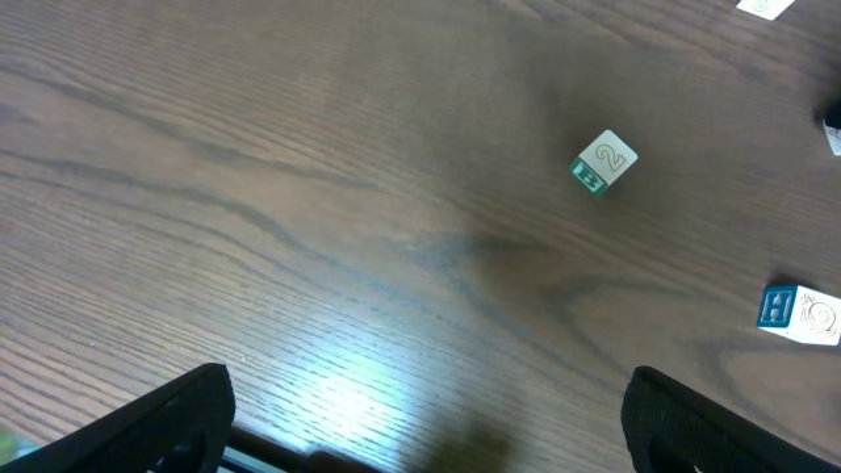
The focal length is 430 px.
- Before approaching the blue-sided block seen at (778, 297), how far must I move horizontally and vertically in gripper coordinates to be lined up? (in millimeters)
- Right: 243 millimeters; down: 91 millimeters
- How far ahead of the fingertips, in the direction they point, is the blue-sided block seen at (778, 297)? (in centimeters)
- 17.0 centimeters
